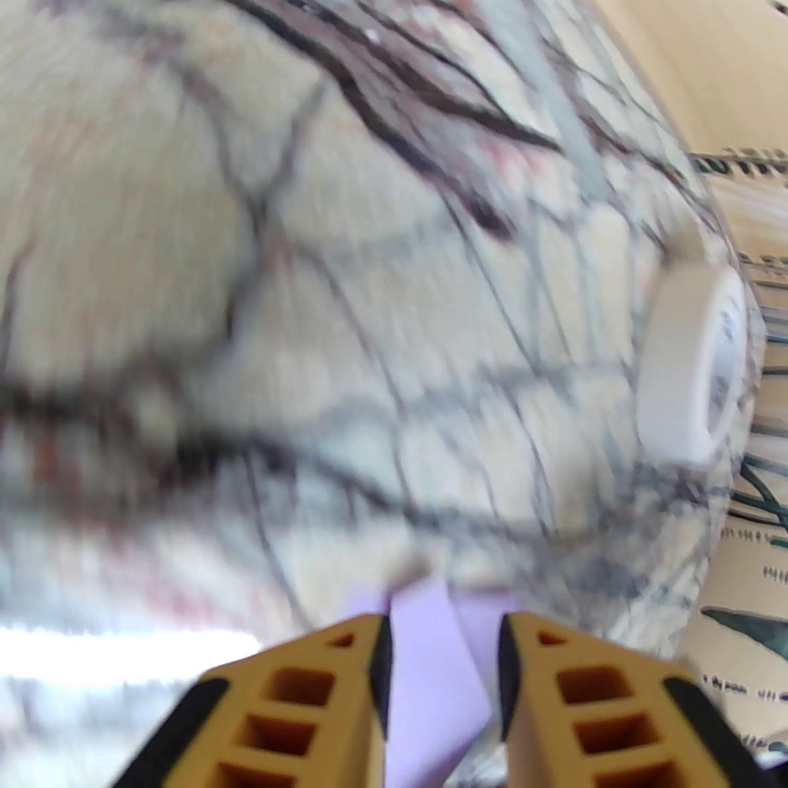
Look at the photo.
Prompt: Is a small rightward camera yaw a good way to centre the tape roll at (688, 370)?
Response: Yes

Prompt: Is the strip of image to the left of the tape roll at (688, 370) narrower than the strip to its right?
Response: No

